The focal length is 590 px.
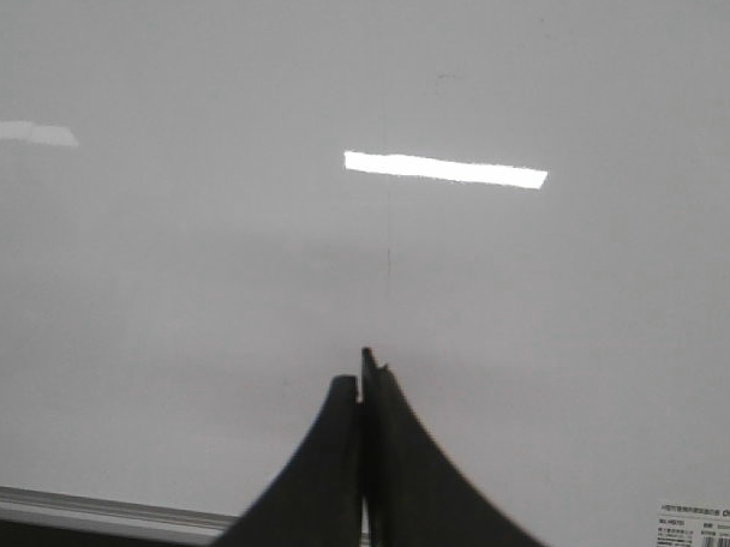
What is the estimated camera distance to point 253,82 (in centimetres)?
30.4

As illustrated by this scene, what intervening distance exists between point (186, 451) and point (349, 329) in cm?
11.5

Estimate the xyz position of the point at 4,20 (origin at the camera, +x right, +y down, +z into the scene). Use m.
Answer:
(-0.190, -0.133, 0.306)

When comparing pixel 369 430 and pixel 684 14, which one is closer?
pixel 369 430

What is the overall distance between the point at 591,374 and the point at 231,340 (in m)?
0.192

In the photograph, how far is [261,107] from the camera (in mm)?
305

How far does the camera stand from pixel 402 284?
0.313 metres

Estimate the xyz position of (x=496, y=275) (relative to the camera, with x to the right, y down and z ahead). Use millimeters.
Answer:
(68, 1, 310)

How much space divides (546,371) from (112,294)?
0.237 meters

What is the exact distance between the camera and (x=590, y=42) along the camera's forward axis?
0.292 m

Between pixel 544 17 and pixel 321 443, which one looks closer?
pixel 321 443

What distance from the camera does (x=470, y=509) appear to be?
2.79 inches

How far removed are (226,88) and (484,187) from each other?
0.470ft

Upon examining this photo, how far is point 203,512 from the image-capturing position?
1.103ft

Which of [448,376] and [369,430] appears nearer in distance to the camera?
[369,430]

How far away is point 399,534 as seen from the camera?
66 mm

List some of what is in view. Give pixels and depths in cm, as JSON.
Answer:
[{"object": "small printed sticker", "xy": [698, 529], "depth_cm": 32.3}]

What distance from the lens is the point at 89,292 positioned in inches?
12.70
